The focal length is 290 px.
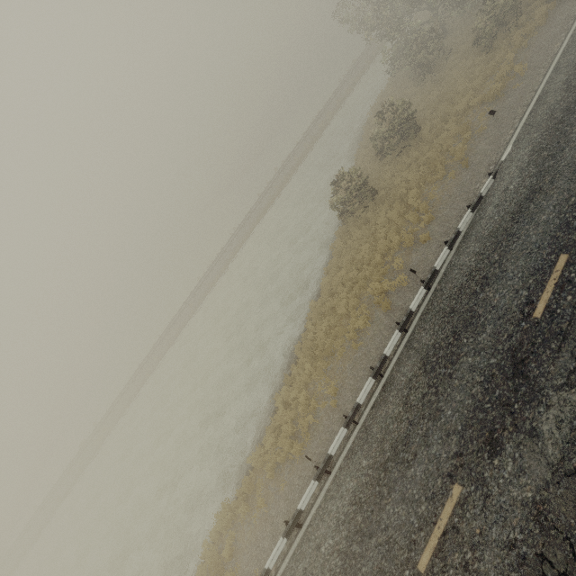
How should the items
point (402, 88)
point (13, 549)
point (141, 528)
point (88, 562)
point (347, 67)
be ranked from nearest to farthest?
point (141, 528), point (88, 562), point (402, 88), point (13, 549), point (347, 67)

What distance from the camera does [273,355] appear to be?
60.4 feet

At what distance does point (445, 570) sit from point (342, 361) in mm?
7346

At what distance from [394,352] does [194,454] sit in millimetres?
15330

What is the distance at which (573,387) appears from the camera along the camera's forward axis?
22.9 feet

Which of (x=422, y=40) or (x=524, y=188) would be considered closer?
(x=524, y=188)

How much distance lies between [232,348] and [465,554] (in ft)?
61.9

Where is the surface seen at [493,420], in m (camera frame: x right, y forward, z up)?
(5.52, 7.73, -3.56)

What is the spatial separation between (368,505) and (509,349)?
20.7 feet

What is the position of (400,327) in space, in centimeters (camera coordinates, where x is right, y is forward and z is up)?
(425, 1084, -147)

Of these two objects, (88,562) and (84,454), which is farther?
(84,454)

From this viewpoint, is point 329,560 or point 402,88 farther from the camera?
point 402,88

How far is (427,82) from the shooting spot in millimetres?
23469

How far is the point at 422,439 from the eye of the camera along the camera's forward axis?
875 centimetres

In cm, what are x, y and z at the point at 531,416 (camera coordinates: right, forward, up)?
(612, 723, -322)

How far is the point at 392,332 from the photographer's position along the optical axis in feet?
39.7

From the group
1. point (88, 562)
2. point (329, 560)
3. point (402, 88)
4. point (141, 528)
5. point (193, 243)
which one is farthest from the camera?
point (193, 243)

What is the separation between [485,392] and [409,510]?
391cm
